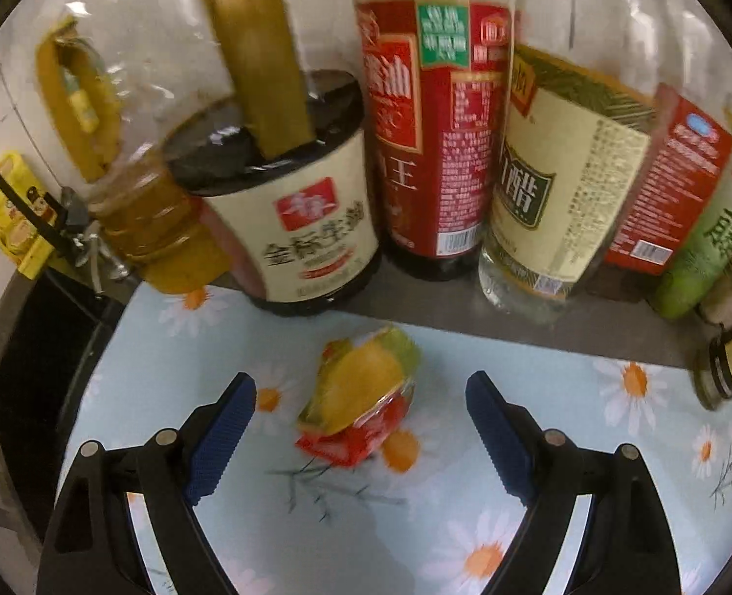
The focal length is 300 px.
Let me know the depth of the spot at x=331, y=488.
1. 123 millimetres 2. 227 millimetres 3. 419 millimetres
1.

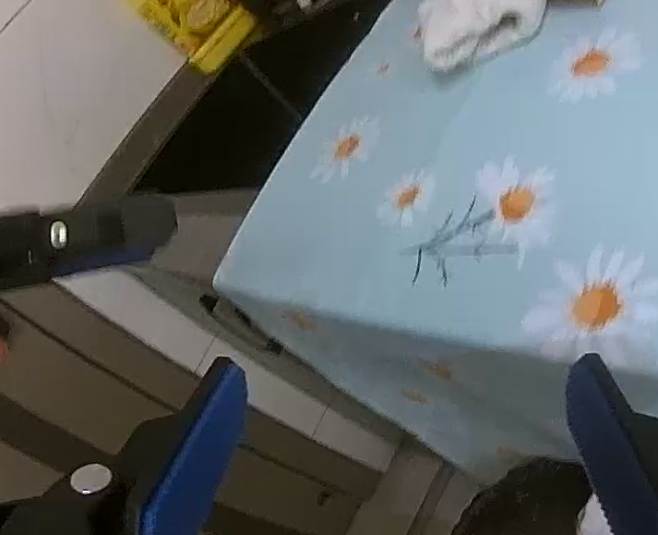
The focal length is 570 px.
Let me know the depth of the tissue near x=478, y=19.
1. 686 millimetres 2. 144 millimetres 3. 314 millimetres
3.

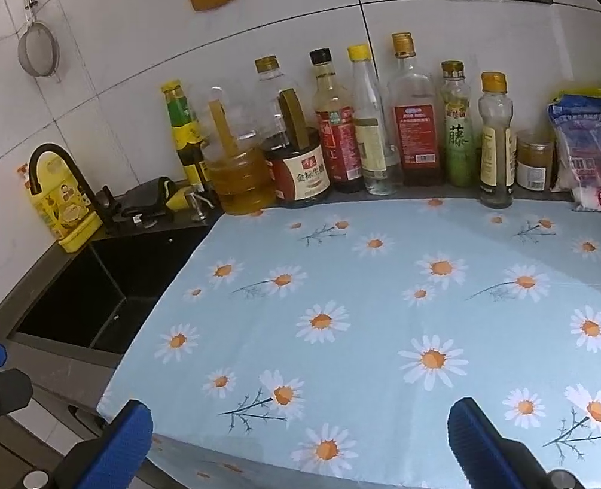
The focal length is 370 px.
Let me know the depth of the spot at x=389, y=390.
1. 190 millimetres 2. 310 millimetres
2.

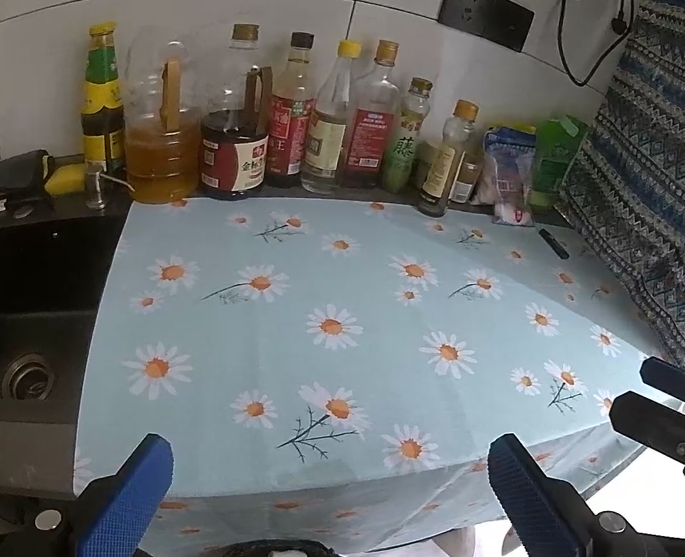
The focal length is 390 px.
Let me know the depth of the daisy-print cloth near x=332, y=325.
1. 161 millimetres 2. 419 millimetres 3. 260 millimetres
2.

